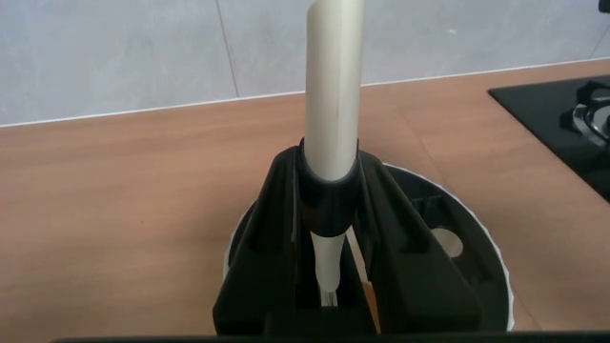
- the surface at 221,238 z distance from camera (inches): 15.9
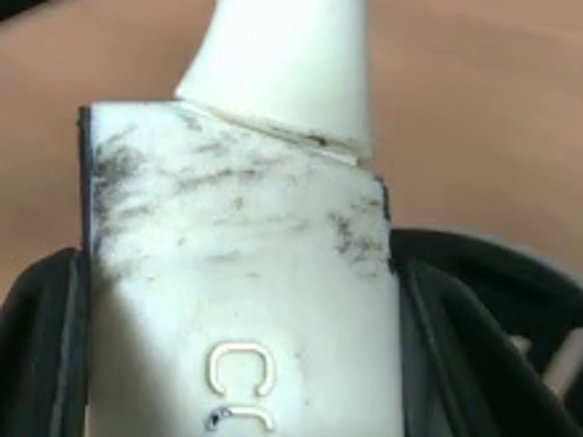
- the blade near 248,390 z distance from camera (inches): 4.5
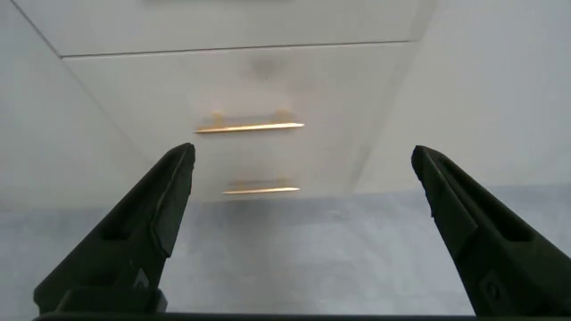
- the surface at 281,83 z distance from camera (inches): 16.3
